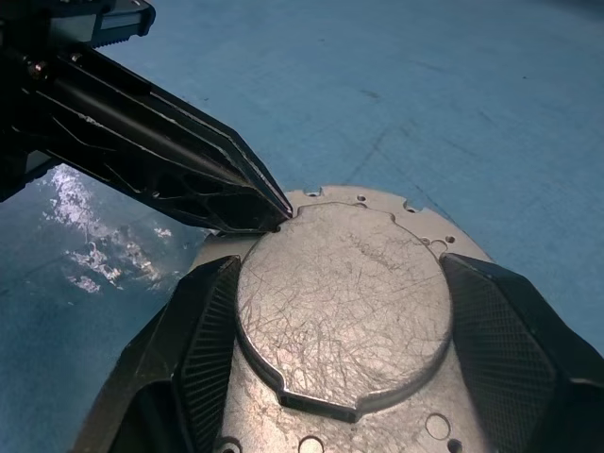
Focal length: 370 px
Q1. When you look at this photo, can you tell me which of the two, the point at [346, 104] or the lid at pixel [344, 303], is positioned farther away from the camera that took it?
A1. point at [346, 104]

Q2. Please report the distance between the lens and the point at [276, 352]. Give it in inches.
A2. 3.3

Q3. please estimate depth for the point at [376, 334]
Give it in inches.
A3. 3.4

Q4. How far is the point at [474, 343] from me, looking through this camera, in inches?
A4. 3.3

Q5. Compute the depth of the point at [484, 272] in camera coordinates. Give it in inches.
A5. 3.3

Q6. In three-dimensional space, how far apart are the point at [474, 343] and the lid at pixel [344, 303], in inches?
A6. 1.2

